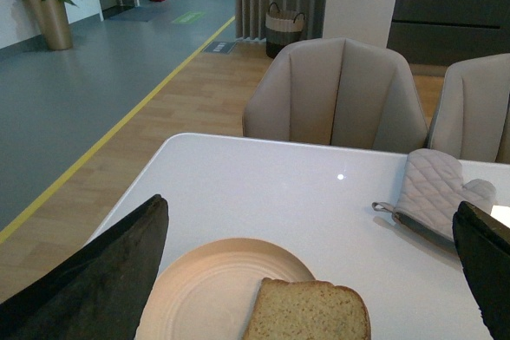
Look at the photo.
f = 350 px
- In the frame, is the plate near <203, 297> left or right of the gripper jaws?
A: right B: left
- B
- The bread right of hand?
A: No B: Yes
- B
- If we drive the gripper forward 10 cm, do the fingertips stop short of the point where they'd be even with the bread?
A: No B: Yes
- B
